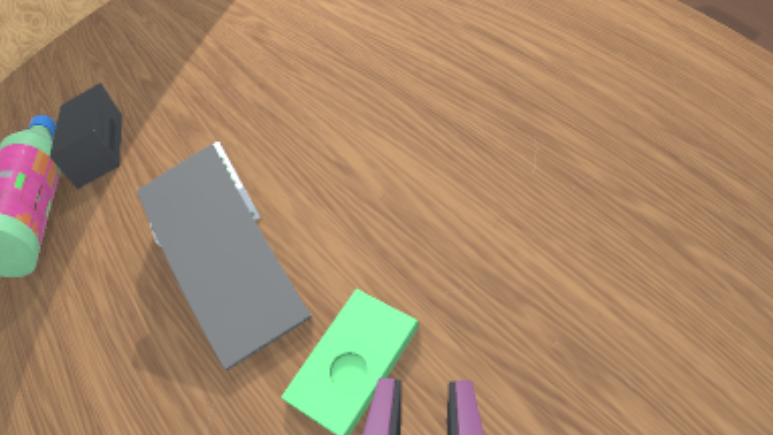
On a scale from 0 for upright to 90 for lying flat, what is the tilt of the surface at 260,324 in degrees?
69
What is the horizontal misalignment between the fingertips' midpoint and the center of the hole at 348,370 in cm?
6.0
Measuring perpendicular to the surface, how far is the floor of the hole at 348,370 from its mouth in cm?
0.4
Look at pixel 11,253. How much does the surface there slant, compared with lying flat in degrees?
90
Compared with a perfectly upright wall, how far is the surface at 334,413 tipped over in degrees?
90
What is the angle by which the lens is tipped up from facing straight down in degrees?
37
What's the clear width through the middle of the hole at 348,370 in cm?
2.1
